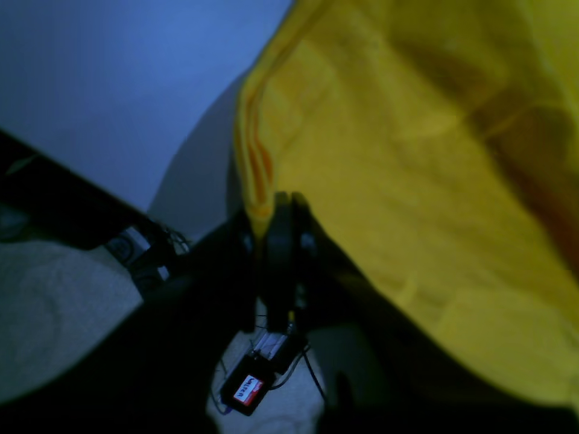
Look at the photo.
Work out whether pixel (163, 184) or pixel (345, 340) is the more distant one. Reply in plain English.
Pixel (163, 184), it's more distant.
